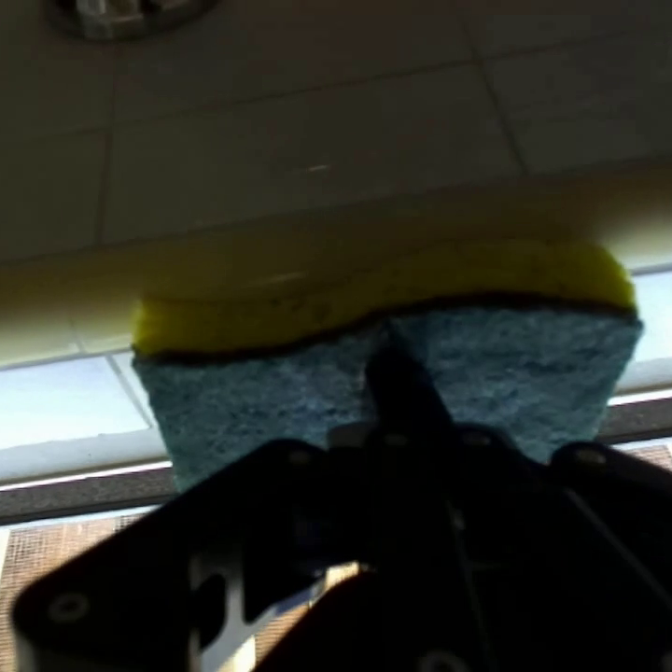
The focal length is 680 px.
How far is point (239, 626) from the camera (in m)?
0.109
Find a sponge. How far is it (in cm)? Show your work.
Location: (509, 314)
Edge pixels: (141, 379), (636, 341)
Size in pixels = sqrt((636 - 141)^2 + (379 - 341)^2) = 496 px
True size ≈ 11.7 cm
Depth = focal length * true size / size in pixels = 680 * 11.7 / 496 = 16.0 cm
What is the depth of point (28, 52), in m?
0.237
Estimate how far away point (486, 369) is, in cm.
16.6
